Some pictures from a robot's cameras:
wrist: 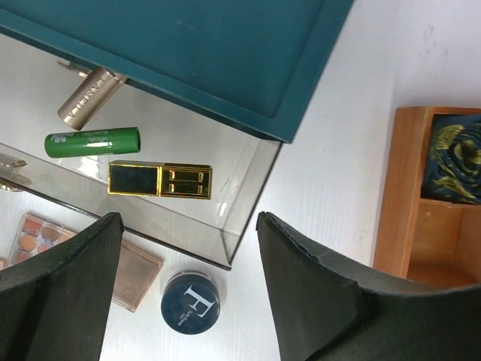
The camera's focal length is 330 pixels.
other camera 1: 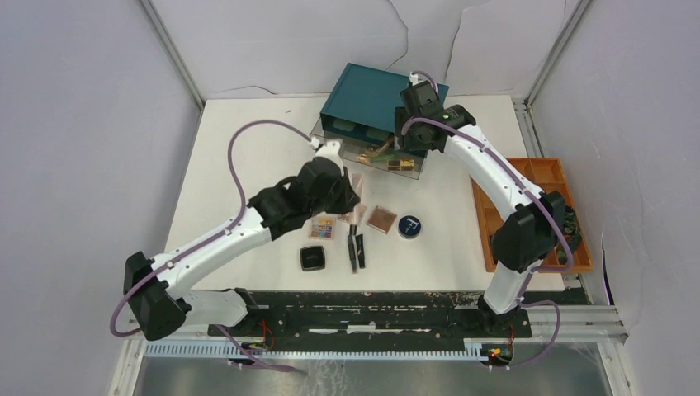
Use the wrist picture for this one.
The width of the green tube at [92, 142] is 18 millimetres.
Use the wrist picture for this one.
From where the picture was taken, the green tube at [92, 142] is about 232 millimetres away.
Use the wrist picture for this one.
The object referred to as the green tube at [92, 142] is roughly 70 millimetres long.
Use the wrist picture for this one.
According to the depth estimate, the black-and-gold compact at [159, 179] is 232 millimetres from the camera.
